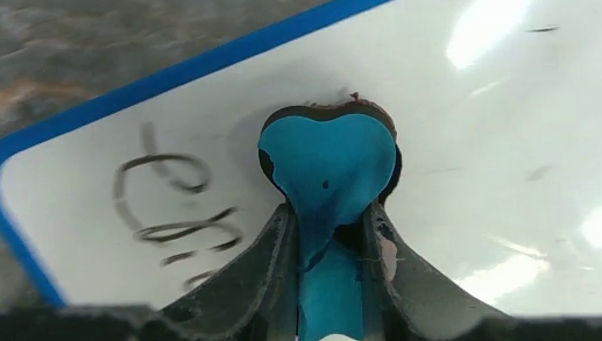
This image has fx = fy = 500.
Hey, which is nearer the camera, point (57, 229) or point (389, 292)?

Point (389, 292) sits closer.

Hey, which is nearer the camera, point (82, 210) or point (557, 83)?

Point (557, 83) sits closer.

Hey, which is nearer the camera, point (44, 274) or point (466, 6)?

Point (466, 6) sits closer.

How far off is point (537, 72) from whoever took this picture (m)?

Its depth is about 0.139 meters.

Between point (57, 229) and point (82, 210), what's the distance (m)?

Just about 0.011 meters.

